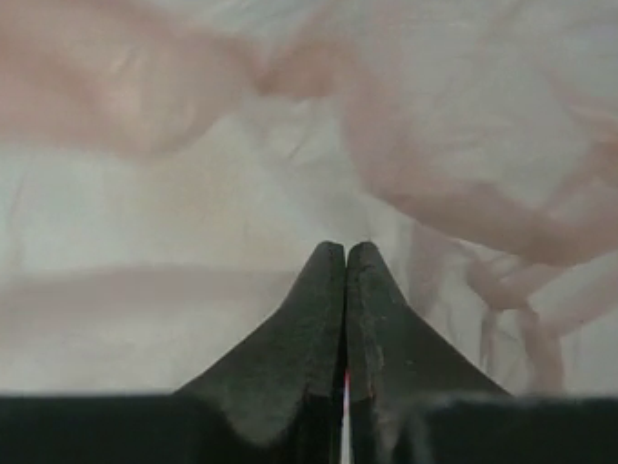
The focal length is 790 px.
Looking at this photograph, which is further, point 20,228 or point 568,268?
point 20,228

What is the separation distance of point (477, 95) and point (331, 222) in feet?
0.180

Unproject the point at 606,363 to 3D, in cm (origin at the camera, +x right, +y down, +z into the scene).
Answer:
(7.7, 3.4, 20.3)

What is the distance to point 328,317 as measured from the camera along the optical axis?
104 millimetres

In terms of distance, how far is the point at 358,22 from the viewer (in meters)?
0.229

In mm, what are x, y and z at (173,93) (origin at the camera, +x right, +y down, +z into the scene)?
(-42, -43, 245)

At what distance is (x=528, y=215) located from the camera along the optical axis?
209 millimetres

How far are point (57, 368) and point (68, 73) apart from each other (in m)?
0.093

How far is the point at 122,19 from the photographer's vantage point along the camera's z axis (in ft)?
0.828

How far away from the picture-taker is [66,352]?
0.800ft

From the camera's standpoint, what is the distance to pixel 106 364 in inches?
9.47

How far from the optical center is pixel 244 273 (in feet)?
0.763

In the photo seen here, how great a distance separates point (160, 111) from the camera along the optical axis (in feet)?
0.807

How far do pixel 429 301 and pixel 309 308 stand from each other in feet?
0.364

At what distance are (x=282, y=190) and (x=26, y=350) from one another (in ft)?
0.306

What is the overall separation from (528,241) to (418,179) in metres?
0.034

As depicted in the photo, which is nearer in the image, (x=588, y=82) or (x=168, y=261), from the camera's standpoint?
(x=588, y=82)

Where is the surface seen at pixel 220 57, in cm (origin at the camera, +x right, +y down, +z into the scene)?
(-2.7, -5.4, 24.1)

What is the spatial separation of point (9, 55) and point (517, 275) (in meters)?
0.180

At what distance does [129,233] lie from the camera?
24.3 cm

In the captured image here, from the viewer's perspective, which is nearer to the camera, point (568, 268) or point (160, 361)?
point (568, 268)
